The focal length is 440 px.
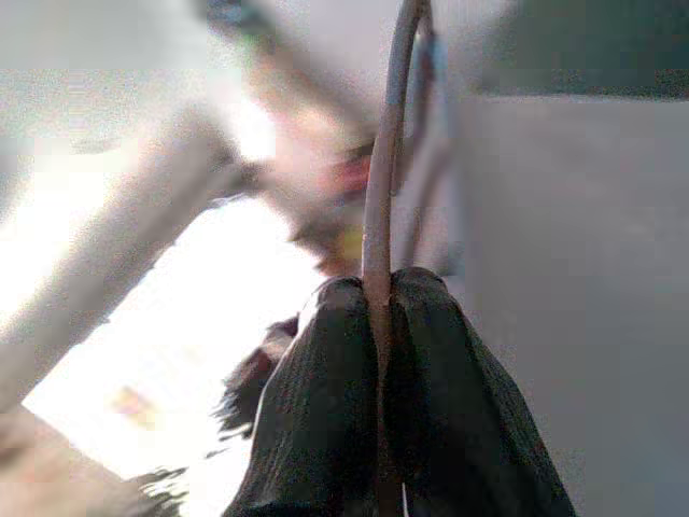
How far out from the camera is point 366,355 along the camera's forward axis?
0.069 metres

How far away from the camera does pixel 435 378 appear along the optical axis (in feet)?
0.202

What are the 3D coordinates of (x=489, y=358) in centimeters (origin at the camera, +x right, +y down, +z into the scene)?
(2.2, 1.6, 6.5)

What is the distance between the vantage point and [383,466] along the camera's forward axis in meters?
0.068

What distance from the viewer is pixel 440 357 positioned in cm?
6.4

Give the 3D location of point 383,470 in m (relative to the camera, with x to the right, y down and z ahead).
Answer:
(0.006, 0.035, 0.068)

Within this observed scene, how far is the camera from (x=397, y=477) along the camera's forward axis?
67 millimetres

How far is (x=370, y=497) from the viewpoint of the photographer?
6.6cm

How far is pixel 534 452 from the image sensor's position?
59 millimetres

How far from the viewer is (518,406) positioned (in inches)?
2.43
